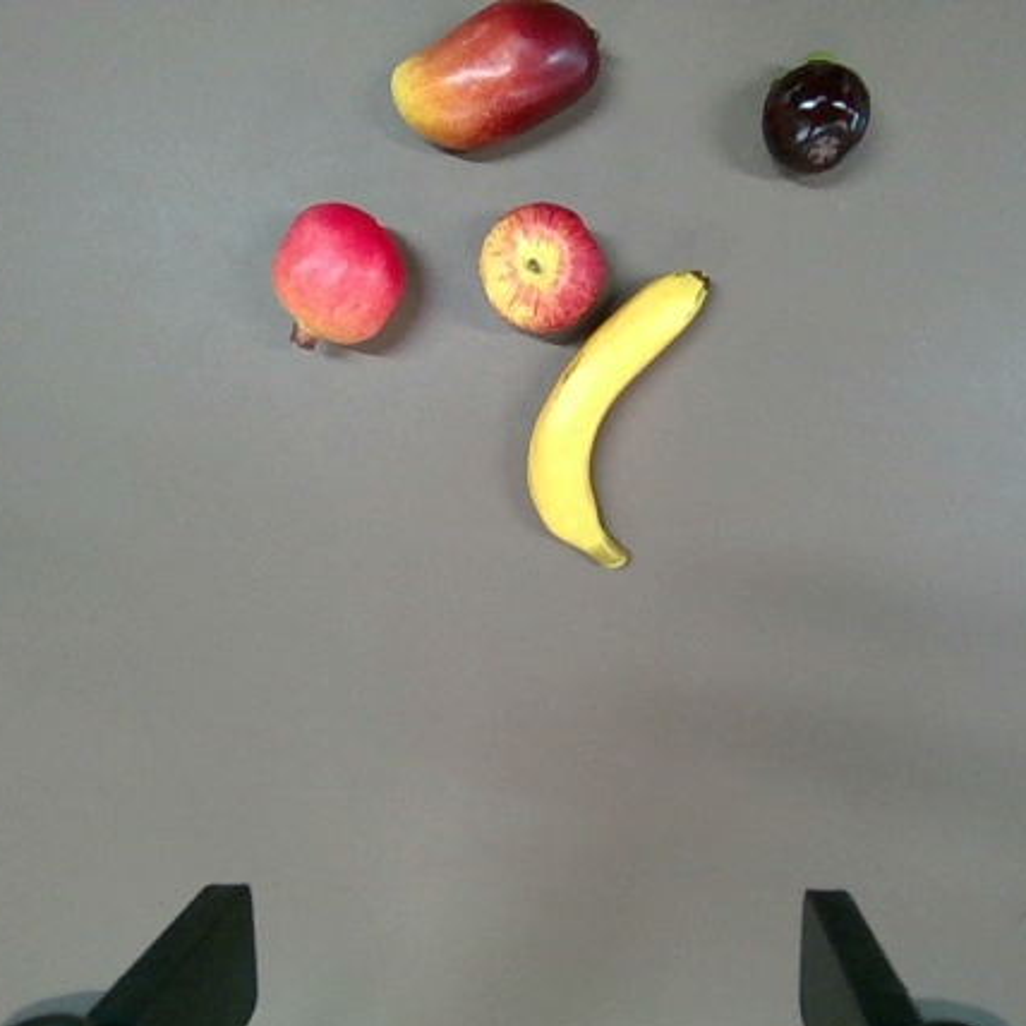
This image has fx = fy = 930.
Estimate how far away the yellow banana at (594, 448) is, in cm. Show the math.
Actual size ≈ 16.4 cm
Endpoints: (566, 542), (642, 288)
Size in pixels = √((642 − 566)² + (542 − 288)²) = 265 px
Depth = focal length × actual size ÷ size in pixels = 930 × 16.4 ÷ 265 = 57.6 cm
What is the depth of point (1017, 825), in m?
0.645
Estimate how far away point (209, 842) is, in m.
0.673
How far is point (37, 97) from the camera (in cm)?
58.1
